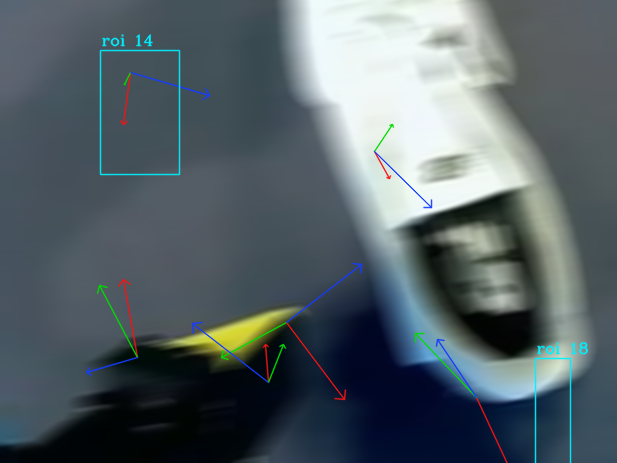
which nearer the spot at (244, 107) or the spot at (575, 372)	the spot at (575, 372)
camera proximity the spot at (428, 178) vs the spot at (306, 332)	the spot at (428, 178)
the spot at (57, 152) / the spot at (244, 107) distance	161mm
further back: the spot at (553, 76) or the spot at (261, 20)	the spot at (261, 20)
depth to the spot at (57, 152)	348mm
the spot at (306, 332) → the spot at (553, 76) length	221mm
